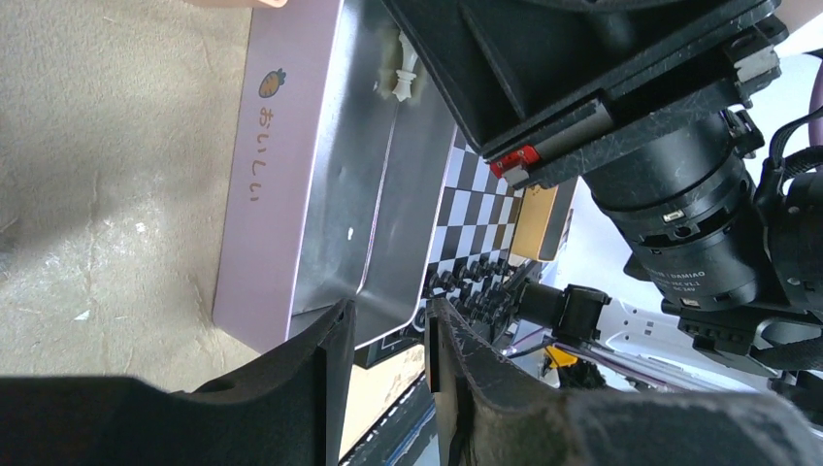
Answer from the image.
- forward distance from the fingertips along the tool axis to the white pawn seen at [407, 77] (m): 0.17
